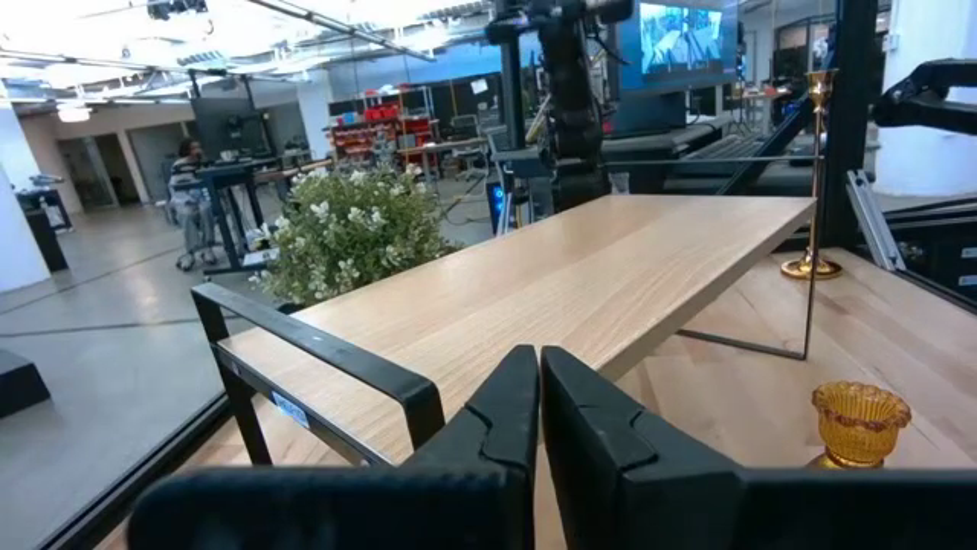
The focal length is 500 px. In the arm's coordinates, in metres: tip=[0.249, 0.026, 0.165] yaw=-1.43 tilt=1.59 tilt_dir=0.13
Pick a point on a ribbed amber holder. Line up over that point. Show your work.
Ribbed amber holder: at (863, 413)
Going straight down, the gripper lands: below the picture
Offset right in the picture ~ 0.159 m
Offset up in the picture ~ 0.110 m
Picture right, in the arm's axes = (cos(yaw), sin(yaw)) = (cos(-1.43), sin(-1.43)) = (0.140, -0.990)
Picture up, in the arm's axes = (-sin(yaw), cos(yaw)) = (0.990, 0.140)
Move = offset right * picture right + offset up * picture up = 0.159 * (0.140, -0.990) + 0.110 * (0.990, 0.140) = (0.131, -0.142) m
Goal = tip + move = (0.249, 0.026) + (0.131, -0.142) = (0.380, -0.116) m
Length of the move = sqrt(0.131**2 + (-0.142)**2) = 0.193 m
Already lined up (within 0.02 m)? 0.193 >= 0.02, so no
